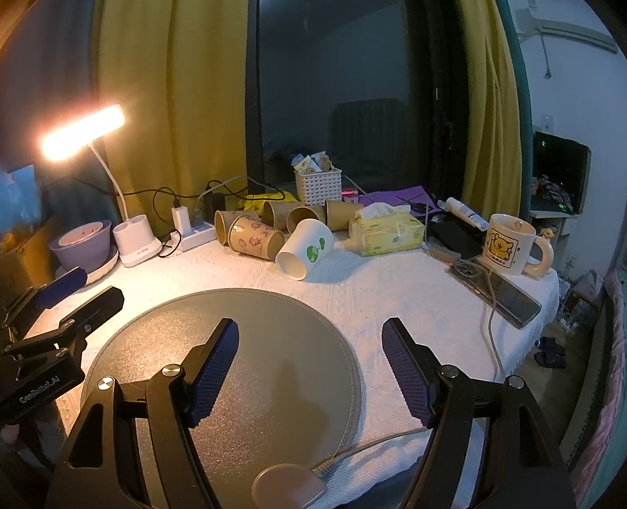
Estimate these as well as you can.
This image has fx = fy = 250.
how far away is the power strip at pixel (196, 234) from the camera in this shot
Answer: 49.6 cm
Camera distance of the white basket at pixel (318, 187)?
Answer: 56.5 cm
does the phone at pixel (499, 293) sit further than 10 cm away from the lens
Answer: yes
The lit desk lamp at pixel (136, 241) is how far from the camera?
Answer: 45.1 cm
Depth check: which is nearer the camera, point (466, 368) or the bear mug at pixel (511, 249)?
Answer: point (466, 368)
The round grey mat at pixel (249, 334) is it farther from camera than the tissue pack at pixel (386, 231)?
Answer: no
